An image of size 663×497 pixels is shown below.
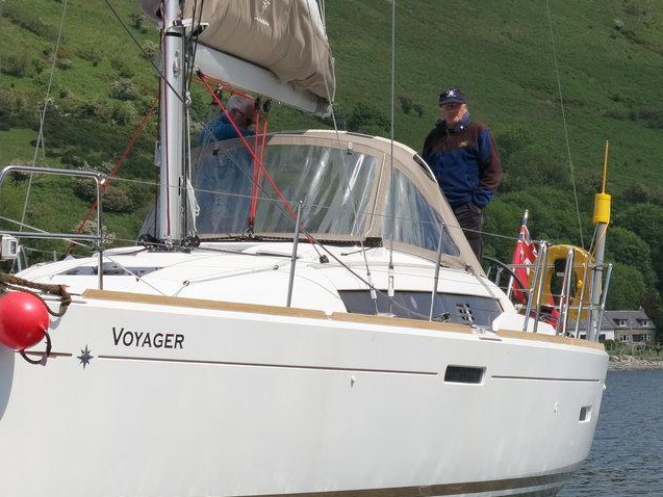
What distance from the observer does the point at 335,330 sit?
12.8 meters

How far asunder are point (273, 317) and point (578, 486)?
10611mm

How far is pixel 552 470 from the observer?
16.9 m

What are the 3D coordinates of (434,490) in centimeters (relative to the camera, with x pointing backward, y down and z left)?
(-1449, 218, -93)

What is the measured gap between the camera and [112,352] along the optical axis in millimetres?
11544

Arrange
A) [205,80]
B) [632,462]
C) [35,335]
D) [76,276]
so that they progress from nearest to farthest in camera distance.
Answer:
1. [35,335]
2. [76,276]
3. [205,80]
4. [632,462]

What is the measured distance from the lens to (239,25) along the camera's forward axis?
50.2 ft

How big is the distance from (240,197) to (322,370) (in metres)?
3.54

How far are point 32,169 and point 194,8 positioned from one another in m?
3.26

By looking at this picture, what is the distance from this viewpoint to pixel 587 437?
18.1m

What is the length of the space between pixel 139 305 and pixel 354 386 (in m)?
2.19

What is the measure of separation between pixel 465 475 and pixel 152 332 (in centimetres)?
435

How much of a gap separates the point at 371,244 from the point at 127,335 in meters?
4.36

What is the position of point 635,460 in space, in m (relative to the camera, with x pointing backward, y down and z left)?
(-27.67, 3.66, -5.25)

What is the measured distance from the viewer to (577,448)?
17.6m

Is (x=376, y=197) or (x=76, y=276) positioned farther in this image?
(x=376, y=197)

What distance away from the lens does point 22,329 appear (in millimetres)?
10969

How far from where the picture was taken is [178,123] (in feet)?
46.8

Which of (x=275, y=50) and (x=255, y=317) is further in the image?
(x=275, y=50)

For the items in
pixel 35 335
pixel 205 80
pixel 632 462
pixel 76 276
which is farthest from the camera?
pixel 632 462

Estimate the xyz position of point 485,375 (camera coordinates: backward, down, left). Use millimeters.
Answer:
(-14560, 1155, -1395)

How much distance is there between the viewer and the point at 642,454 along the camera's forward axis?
95.4 feet

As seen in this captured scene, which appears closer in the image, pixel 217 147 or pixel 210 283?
pixel 210 283
